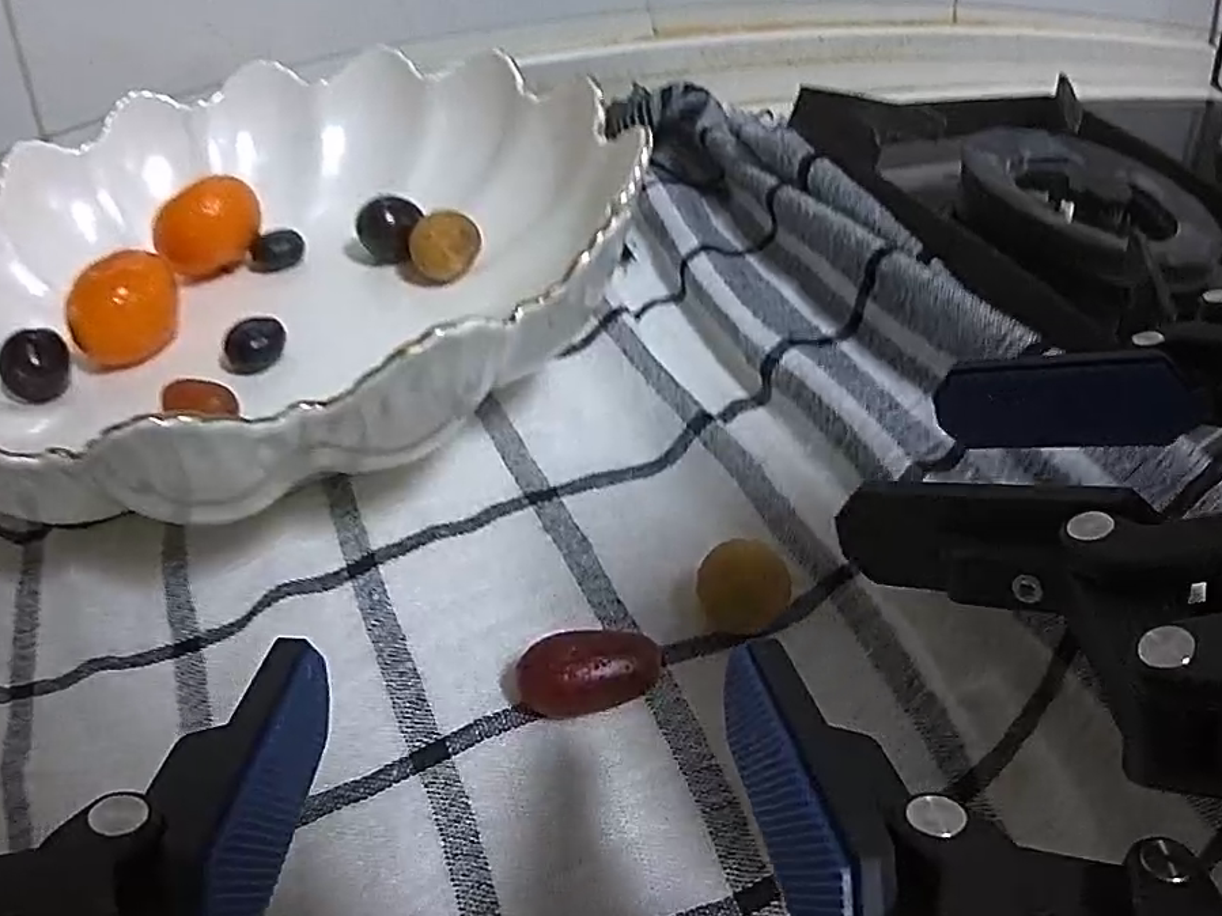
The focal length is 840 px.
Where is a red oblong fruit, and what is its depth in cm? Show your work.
Pixel: (568, 672)
Edges: (515, 673), (659, 673)
Size in pixels = 659 − 515 = 144 px
Actual size ≈ 3.2 cm
Distance = focal length × actual size / size in pixels = 840 × 3.2 / 144 = 18.7 cm
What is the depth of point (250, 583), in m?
0.215
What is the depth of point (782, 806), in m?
0.090
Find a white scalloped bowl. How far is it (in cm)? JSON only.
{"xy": [364, 415], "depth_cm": 18.2}
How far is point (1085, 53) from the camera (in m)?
0.526
